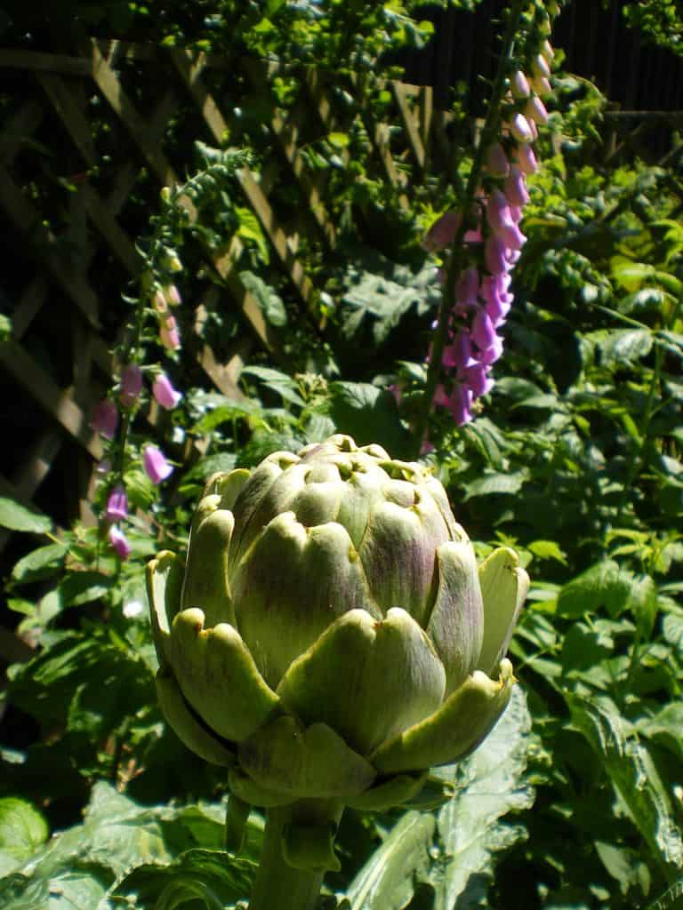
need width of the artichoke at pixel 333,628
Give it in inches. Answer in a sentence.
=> The width of the artichoke at pixel 333,628 is 4in.
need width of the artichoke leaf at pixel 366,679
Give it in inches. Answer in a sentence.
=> The width of the artichoke leaf at pixel 366,679 is 2in.
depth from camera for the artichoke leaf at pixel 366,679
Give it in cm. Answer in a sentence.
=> The artichoke leaf at pixel 366,679 has a depth from the camera of 36cm.
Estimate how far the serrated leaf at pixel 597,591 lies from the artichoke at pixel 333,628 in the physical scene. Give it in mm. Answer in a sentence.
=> A string stretched from the artichoke at pixel 333,628 to the serrated leaf at pixel 597,591 would measure 306mm.
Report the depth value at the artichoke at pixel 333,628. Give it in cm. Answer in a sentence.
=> The camera sees the artichoke at pixel 333,628 at a depth of 35cm.
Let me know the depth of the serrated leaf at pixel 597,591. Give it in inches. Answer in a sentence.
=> From the lens, the serrated leaf at pixel 597,591 is about 25in away.
